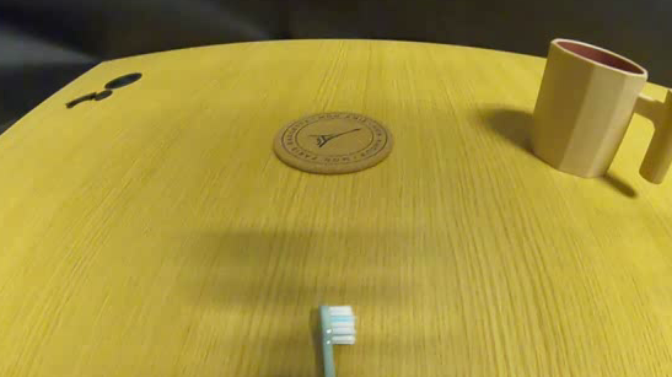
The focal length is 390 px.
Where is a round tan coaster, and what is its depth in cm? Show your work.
Location: (334, 140)
Edge pixels: (274, 143), (391, 143)
Apparent size = 391 - 274 = 117 px
Real size: about 8.9 cm
Depth = focal length * real size / apparent size = 390 * 8.9 / 117 = 29.7 cm
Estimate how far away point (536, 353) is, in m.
0.158
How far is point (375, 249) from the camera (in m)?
0.211
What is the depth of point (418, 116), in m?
0.327
